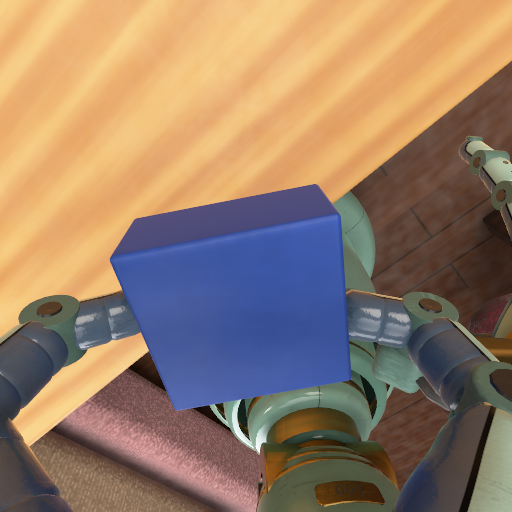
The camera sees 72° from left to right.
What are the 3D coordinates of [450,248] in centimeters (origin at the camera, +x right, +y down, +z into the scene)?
(55.7, -2.1, 100.5)

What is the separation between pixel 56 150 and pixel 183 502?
1011 millimetres

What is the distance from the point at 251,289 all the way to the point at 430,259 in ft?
3.534

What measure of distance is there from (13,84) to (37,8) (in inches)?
2.79

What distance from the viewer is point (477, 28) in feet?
1.070

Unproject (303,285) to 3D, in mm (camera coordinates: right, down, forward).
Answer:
(10, 6, 71)

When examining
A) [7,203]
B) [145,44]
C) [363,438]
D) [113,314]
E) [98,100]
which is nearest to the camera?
[113,314]

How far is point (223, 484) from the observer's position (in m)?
1.077

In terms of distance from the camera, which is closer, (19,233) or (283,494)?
(283,494)

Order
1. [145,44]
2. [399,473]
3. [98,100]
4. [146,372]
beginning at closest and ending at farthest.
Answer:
[145,44]
[98,100]
[146,372]
[399,473]

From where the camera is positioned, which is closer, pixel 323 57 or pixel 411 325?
pixel 411 325

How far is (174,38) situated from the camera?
12.52 inches

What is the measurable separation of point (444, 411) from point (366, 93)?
1.422 m

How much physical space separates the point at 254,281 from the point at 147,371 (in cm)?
123.3

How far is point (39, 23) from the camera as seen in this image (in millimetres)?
307

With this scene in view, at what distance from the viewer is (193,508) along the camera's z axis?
99.3 cm

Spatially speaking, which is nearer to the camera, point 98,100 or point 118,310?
point 118,310

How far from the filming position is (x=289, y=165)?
380 mm

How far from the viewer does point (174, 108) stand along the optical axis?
1.137 feet

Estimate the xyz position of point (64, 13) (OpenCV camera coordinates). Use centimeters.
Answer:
(-16.6, -21.1, 30.5)

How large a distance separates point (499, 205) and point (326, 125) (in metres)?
0.252

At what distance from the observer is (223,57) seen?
12.88 inches

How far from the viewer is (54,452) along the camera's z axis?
80.1 cm
